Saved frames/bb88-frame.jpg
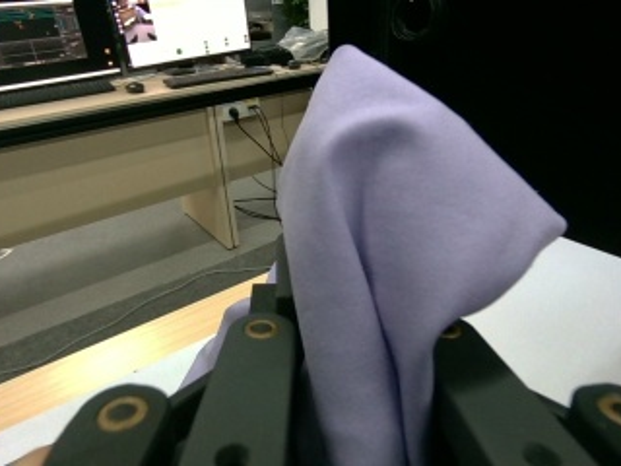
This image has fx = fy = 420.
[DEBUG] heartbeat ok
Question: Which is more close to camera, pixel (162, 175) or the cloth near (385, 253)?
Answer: cloth near (385, 253)

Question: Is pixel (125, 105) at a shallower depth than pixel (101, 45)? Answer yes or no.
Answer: Yes.

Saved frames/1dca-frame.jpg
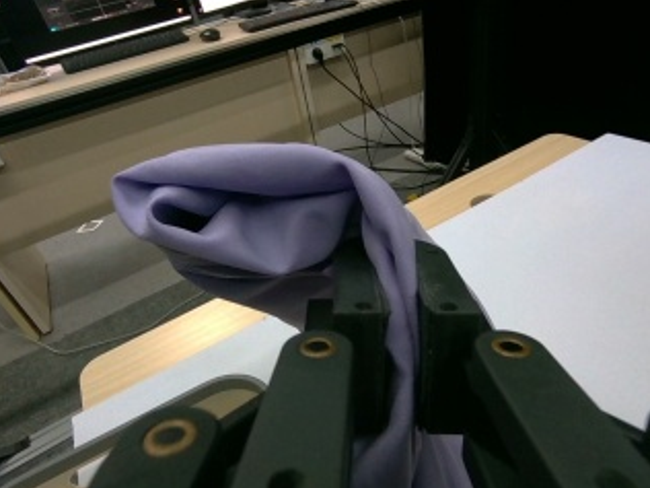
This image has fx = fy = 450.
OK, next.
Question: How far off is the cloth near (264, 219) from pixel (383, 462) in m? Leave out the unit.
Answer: 0.06

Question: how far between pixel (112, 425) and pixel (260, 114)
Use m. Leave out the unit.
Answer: 1.45

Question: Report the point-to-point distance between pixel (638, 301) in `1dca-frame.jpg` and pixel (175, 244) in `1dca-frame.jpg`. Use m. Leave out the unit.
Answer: 0.45

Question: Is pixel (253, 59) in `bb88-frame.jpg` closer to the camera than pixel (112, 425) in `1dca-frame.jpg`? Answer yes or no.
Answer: No.

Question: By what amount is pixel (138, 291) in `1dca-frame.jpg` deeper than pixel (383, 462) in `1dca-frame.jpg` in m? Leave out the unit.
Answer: 1.68

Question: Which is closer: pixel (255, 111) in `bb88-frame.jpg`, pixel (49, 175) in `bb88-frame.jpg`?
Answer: pixel (49, 175) in `bb88-frame.jpg`

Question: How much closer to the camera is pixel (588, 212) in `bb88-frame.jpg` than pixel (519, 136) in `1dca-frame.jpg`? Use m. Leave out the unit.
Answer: 0.43

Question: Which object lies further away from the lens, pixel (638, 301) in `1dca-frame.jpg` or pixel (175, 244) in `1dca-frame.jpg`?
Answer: pixel (638, 301) in `1dca-frame.jpg`

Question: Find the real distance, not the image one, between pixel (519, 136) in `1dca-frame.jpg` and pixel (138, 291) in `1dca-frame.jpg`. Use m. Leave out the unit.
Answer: 1.52

